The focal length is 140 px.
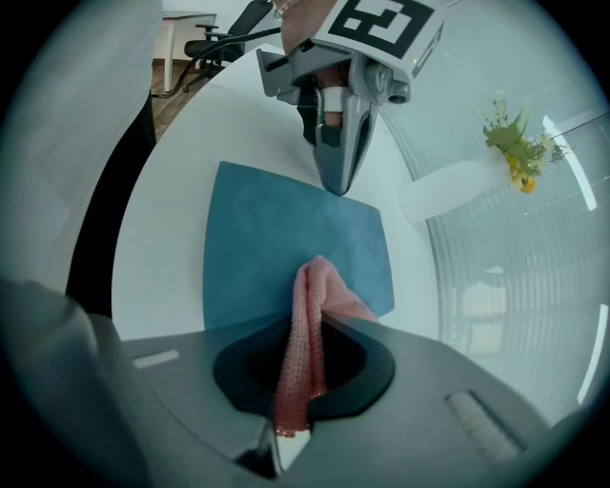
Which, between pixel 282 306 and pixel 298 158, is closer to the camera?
pixel 282 306

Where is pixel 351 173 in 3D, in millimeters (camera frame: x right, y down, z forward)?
(51, -76, 153)

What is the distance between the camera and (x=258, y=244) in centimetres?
10.8

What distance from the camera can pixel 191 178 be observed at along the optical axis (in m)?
0.097

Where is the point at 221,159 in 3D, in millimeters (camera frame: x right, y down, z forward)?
(-81, -76, 114)

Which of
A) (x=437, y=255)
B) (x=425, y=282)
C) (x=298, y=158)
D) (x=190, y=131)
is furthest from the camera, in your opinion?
(x=437, y=255)

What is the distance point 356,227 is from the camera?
0.577ft

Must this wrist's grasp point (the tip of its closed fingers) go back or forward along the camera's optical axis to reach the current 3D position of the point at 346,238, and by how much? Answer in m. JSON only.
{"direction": "forward", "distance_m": 0.054}

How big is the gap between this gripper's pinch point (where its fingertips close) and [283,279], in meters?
0.025

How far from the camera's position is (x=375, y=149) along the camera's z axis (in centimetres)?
31.7

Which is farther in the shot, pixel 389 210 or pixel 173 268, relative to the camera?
pixel 389 210

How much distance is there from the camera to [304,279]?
0.118 meters

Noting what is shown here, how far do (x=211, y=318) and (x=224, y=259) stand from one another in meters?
0.041

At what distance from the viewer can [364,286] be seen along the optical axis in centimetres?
15.9

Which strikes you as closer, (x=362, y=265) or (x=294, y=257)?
(x=294, y=257)

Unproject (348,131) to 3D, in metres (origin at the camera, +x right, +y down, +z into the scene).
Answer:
(0.035, -0.092, 0.102)

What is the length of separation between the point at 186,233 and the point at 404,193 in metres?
0.393

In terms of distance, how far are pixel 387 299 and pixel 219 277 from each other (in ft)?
0.670

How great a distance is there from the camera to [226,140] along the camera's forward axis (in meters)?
0.121

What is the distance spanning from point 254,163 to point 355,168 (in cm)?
11.5

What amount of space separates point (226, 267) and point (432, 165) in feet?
2.302

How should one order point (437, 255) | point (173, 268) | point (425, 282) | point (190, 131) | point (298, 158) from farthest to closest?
1. point (437, 255)
2. point (425, 282)
3. point (298, 158)
4. point (190, 131)
5. point (173, 268)

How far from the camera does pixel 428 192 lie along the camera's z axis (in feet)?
0.811

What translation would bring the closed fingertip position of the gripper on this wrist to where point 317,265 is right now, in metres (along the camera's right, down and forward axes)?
(0.017, -0.031, 0.018)

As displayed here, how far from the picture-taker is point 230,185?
0.106m

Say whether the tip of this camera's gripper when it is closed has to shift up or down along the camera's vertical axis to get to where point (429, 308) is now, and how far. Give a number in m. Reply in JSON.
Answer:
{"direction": "down", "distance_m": 0.142}

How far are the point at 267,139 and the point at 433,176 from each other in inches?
12.99
